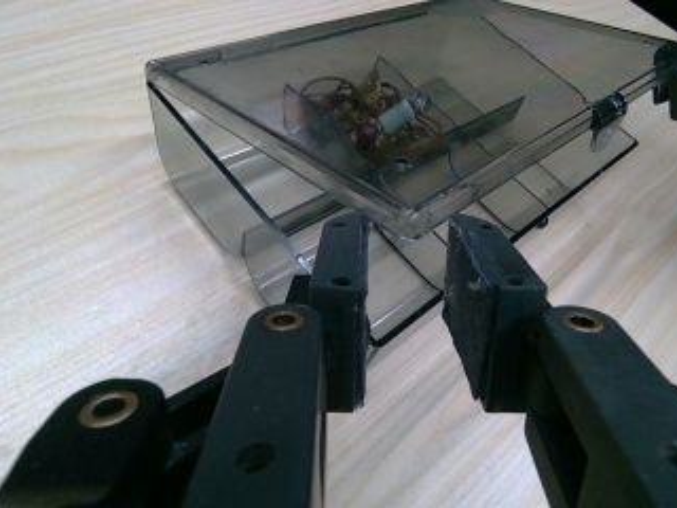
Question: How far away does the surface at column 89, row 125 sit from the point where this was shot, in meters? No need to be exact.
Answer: I'd estimate 0.21m.

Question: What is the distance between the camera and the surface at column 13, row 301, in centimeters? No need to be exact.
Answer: It's about 16cm away.

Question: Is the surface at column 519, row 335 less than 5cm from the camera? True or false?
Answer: false

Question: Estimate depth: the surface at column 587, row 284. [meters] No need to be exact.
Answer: Approximately 0.21m.

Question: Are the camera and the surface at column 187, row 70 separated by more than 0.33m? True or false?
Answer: false

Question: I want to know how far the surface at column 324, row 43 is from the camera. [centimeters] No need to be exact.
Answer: That's 20cm.

